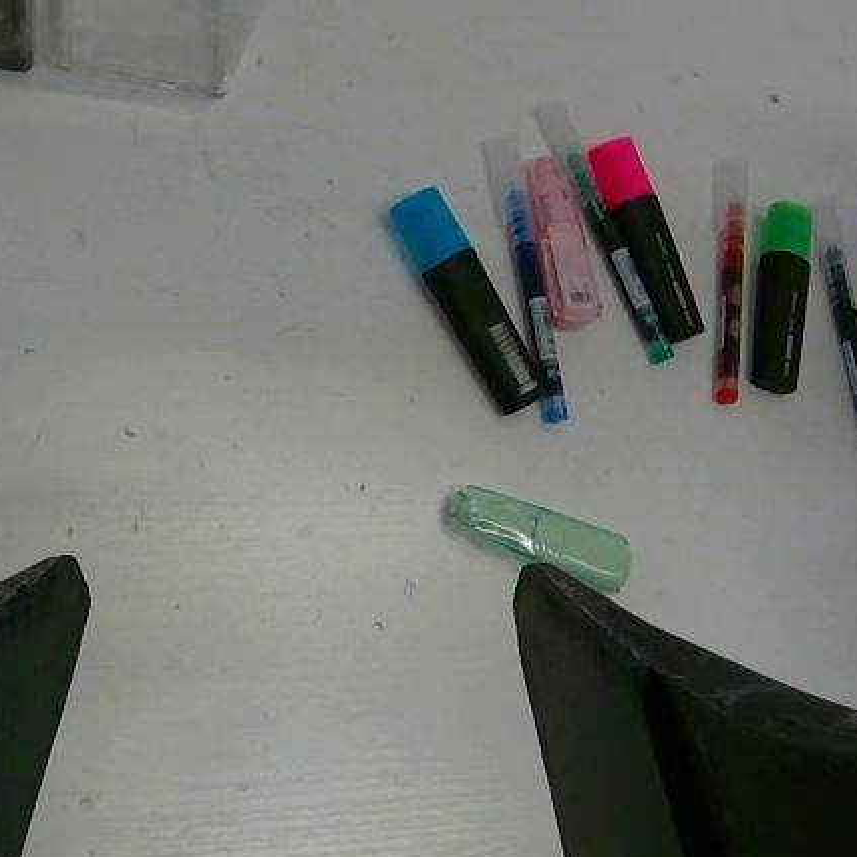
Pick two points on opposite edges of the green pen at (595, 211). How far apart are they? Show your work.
Physical span ≈ 14.4 cm
Opposite edges: (546, 103), (663, 361)
Span in pixels = sqrt((663 - 546)^2 + (361 - 103)^2) = 283 px
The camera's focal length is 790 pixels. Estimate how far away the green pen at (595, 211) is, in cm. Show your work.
Depth = focal length * physical span / span in pixels = 790 * 14.4 / 283 = 40.2 cm
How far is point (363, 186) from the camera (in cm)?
35.4
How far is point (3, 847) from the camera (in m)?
0.115
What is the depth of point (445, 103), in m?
0.378
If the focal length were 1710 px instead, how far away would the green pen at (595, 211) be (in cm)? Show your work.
Depth = focal length * physical span / span in pixels = 1710 * 14.4 / 283 = 87.0 cm
